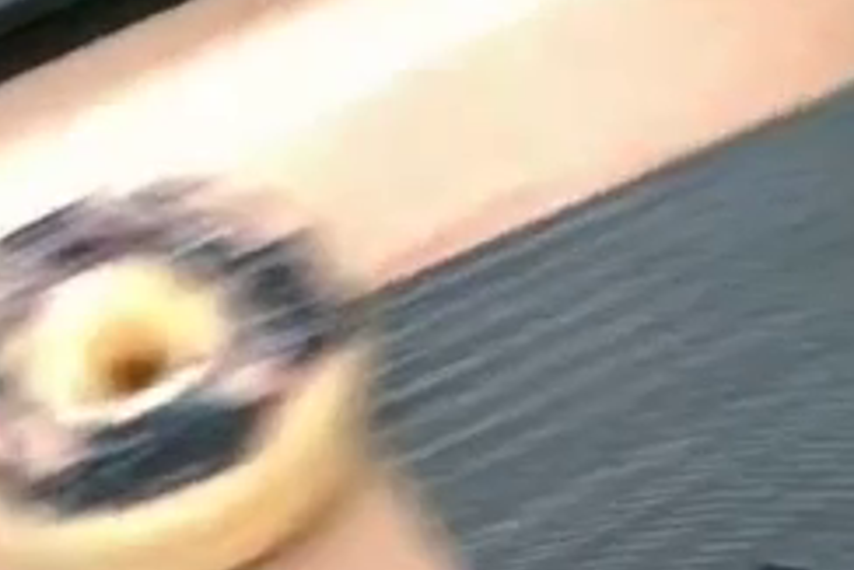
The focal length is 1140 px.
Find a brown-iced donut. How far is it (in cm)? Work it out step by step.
Pixel: (131, 372)
Opposite edges: (28, 224), (257, 559)
Span in the image = sqrt((257 - 28)**2 + (559 - 224)**2) = 406 px
True span ~ 7.5 cm
Depth = focal length * true span / span in the image = 1140 * 7.5 / 406 = 21.1 cm
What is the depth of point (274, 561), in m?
0.198
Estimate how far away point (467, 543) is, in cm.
19.6
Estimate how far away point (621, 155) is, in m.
0.250
